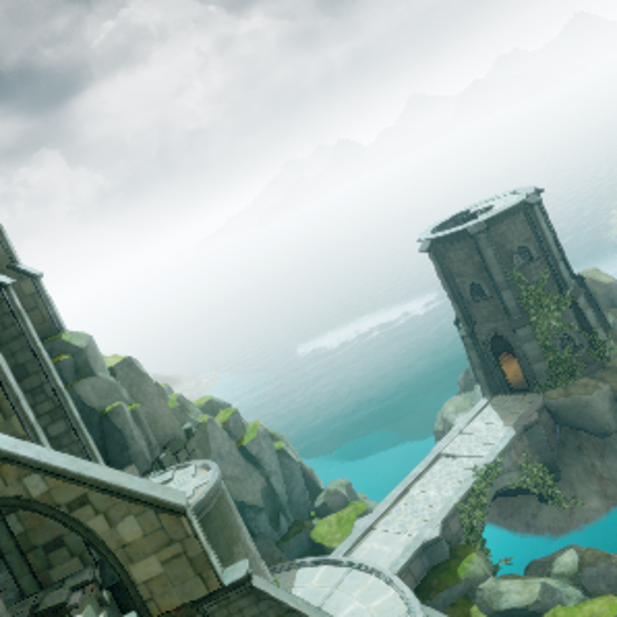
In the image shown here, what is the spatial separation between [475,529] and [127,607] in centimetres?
1659

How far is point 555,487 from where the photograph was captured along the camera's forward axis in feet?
116

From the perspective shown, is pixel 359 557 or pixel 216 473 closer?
pixel 216 473

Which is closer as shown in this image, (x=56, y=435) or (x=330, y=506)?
(x=56, y=435)

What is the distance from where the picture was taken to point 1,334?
23.3 metres

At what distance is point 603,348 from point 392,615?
1948cm

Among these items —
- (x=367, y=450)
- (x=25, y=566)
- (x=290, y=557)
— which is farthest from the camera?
(x=367, y=450)

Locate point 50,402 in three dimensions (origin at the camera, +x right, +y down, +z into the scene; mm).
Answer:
(-9632, 3479, 23882)

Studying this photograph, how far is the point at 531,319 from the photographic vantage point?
37078 millimetres

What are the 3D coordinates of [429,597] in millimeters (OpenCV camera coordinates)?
(4663, 11495, 27921)

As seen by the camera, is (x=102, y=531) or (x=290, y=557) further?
(x=290, y=557)

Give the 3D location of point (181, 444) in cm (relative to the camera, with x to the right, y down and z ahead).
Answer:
(-588, 609, 2989)

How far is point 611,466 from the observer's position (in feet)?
117

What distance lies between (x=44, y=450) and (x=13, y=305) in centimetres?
892

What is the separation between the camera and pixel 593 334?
37.5 m

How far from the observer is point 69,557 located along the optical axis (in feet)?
67.1

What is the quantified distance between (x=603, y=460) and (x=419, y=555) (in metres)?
12.6

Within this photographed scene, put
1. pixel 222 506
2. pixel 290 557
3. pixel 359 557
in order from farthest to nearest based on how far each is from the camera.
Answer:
1. pixel 290 557
2. pixel 359 557
3. pixel 222 506

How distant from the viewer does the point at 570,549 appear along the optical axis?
30633 millimetres

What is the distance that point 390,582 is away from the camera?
27.6m

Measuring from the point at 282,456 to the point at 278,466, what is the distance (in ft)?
2.93

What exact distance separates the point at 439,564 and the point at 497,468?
5.76 m

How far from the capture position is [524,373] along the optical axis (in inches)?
1507
